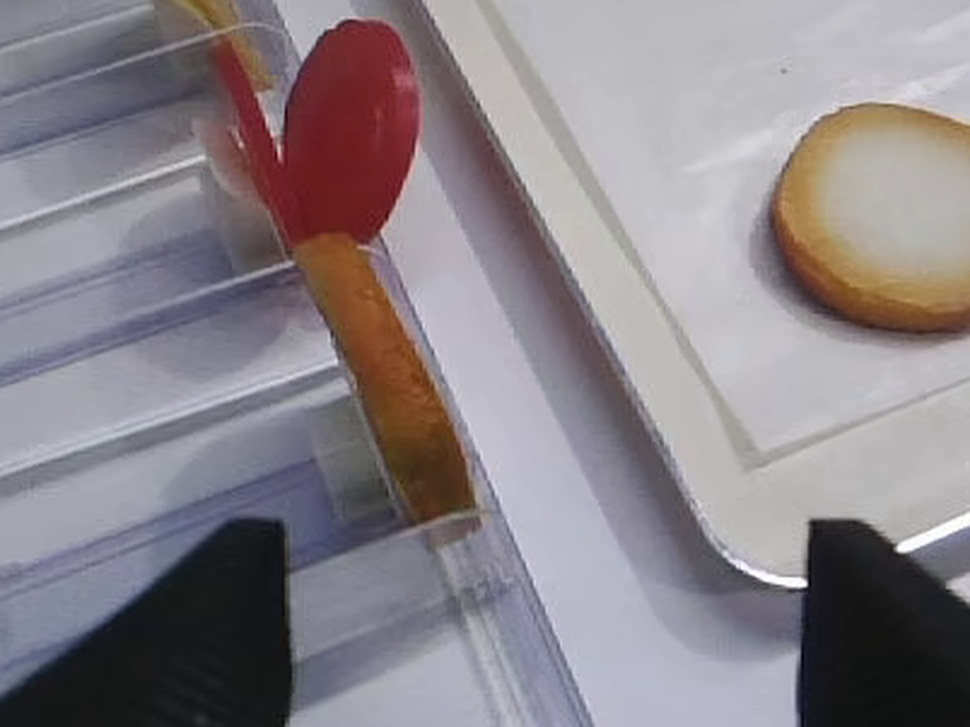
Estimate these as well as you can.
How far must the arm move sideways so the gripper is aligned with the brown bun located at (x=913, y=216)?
Right: 13.5 centimeters
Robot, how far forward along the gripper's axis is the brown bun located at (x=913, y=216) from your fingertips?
~30.7 centimeters
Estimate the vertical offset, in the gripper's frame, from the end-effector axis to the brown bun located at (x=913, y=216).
Down: 4.8 centimeters
